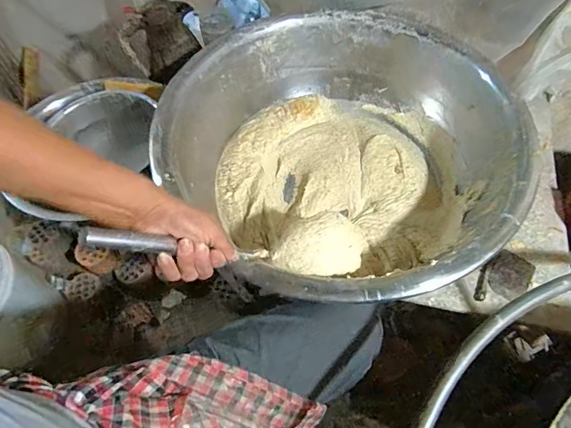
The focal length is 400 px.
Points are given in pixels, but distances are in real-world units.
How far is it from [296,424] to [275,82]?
640 millimetres

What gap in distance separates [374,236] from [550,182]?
39.5 centimetres

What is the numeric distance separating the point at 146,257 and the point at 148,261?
1.3 centimetres

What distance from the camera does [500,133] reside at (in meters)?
0.656

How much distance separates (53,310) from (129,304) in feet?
0.669

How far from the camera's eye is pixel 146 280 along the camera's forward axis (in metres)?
1.353

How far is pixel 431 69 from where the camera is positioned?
0.779m

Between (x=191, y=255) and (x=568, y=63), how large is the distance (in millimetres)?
756

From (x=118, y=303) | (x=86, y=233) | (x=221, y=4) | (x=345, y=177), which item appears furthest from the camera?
(x=118, y=303)

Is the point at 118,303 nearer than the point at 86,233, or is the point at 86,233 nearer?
the point at 86,233

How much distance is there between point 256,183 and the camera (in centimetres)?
76.3

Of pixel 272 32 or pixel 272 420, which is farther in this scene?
pixel 272 32

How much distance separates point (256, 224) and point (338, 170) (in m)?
0.204

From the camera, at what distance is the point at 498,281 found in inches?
26.42

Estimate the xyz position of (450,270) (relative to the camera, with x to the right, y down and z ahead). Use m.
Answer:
(0.212, 0.073, 0.501)

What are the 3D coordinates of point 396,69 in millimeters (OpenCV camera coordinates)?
(234, -305, 821)

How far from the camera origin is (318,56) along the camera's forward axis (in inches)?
33.24

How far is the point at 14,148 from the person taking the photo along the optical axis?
347mm

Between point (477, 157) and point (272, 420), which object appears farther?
point (477, 157)

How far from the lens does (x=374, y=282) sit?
503 millimetres

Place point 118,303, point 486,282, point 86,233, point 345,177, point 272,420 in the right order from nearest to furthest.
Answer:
point 86,233, point 272,420, point 486,282, point 345,177, point 118,303

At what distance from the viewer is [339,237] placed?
0.551 metres

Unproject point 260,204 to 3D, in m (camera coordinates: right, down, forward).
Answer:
(-0.044, -0.018, 0.731)
